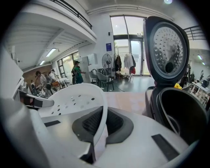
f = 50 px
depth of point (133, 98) 0.36 m
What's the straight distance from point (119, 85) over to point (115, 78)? 0.89 m
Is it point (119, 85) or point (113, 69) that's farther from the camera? Point (113, 69)
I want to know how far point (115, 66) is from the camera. 2.66 m
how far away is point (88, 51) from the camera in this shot 2.71 m
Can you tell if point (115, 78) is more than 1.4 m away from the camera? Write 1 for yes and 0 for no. 1
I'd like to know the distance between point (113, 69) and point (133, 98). 2.60 m
